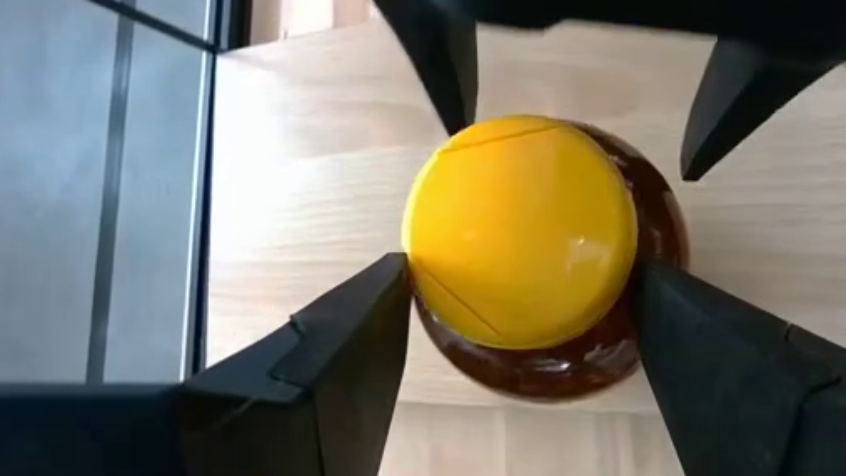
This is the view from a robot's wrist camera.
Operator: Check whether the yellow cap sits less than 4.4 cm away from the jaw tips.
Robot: Yep
